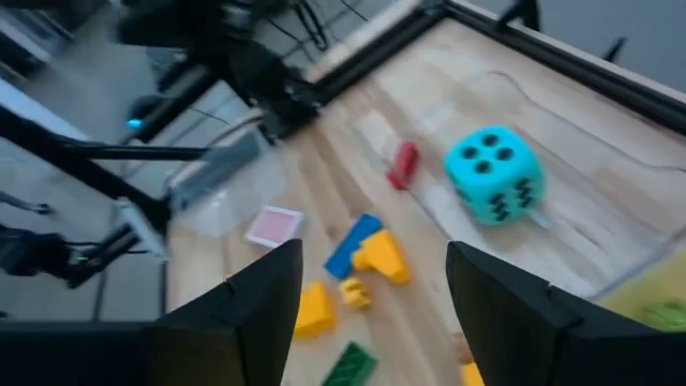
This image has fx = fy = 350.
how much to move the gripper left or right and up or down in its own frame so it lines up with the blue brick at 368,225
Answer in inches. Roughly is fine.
right 1 in; down 6 in
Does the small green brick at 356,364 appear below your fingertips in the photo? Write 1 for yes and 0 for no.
1
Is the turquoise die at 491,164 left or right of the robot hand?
right
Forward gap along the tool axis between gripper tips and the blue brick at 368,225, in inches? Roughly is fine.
13 in
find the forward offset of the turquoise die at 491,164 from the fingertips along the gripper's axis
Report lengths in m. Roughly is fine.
0.25 m
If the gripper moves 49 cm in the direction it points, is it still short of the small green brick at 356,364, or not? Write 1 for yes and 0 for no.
0
